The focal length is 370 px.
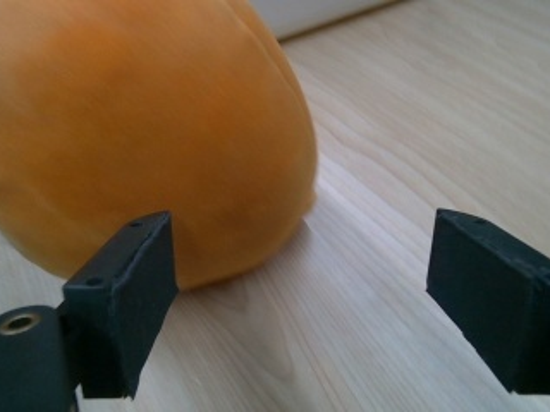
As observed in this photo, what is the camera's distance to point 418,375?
0.488 feet

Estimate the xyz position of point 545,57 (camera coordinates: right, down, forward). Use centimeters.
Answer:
(20.3, -11.2, 28.2)

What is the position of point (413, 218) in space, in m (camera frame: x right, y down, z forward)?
(0.071, 0.007, 0.193)

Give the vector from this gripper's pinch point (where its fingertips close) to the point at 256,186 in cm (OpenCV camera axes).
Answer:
(-1.4, -1.4, 2.9)

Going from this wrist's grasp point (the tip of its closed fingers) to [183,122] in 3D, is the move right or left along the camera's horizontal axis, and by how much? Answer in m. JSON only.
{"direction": "left", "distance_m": 0.037}

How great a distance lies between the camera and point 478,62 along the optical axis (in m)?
0.279

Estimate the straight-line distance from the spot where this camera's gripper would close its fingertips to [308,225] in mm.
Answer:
79

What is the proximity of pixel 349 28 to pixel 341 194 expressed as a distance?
18.3 centimetres

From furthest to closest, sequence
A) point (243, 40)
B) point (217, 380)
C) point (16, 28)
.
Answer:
point (217, 380) > point (243, 40) > point (16, 28)

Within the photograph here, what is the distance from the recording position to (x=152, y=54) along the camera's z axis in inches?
4.35

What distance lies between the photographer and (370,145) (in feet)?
0.740

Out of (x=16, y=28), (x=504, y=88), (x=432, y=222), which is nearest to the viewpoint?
(x=16, y=28)

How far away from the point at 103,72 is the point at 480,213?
0.183 metres

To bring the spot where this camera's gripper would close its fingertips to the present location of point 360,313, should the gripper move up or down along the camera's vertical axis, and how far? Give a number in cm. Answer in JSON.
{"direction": "down", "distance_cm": 4.1}

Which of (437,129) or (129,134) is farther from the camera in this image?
(437,129)

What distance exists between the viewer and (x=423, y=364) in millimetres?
151

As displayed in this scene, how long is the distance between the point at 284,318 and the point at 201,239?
0.054m

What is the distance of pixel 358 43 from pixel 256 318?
0.773 ft

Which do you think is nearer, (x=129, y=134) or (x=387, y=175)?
(x=129, y=134)

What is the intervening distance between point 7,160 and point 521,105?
0.284 metres

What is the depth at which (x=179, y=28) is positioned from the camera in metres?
0.113

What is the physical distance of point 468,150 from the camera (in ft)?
0.728

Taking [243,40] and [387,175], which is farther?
[387,175]

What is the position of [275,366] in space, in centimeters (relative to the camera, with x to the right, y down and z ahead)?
(0.0, 6.5, 15.2)

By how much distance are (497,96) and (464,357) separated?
18.4 centimetres

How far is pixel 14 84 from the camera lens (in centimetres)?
10.5

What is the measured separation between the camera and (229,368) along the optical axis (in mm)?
152
